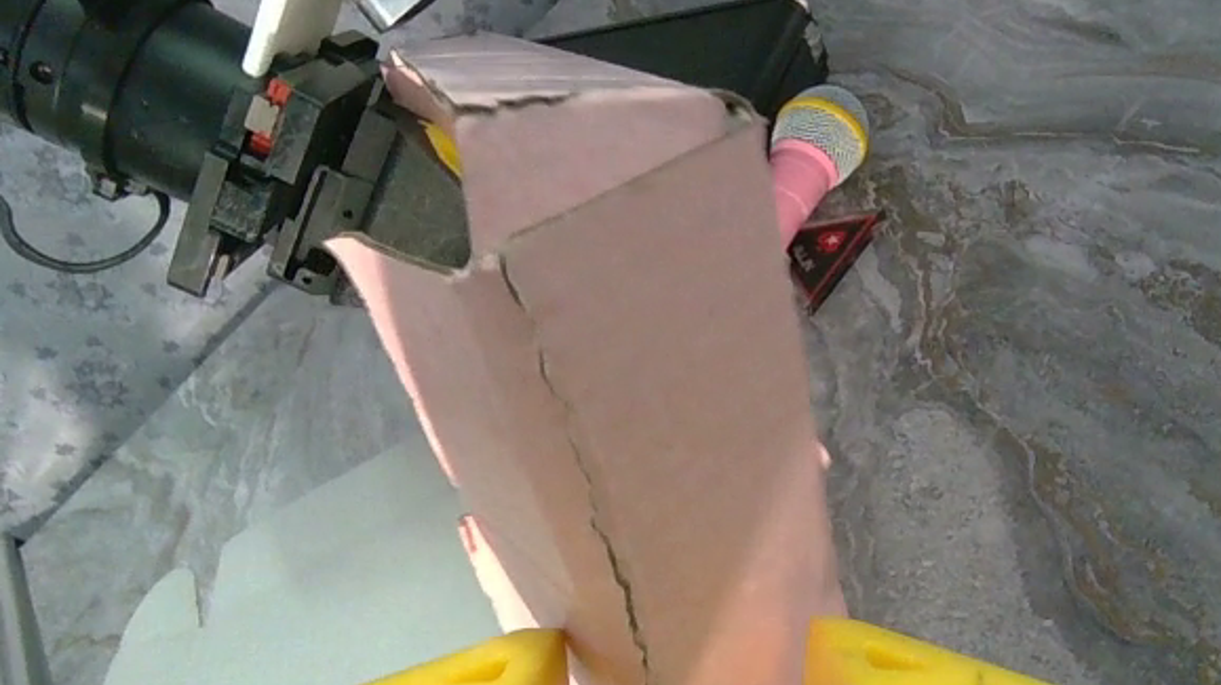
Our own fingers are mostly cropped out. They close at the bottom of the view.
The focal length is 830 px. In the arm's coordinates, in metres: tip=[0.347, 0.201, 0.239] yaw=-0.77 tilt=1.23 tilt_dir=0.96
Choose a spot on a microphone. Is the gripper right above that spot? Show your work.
Microphone: pixel (817, 148)
Spot straight below the gripper: (687, 662)
Error right in the image ≈ 0.005 m
Error up in the image ≈ 0.331 m
Image right, in the arm's axes = (cos(yaw), sin(yaw)) = (cos(-0.77), sin(-0.77)) = (0.718, -0.696)
Image up, in the arm's axes = (-sin(yaw), cos(yaw)) = (0.696, 0.718)
Move = error right * image right + error up * image up = 0.005 * (0.718, -0.696) + 0.331 * (0.696, 0.718) = (0.234, 0.234) m
Target = tip + move = (0.347, 0.201) + (0.234, 0.234) = (0.581, 0.435) m
Distance to move = sqrt(0.234^2 + 0.234^2) = 0.331 m
Lined up (within 0.02 m)? 0.331 >= 0.02, so no
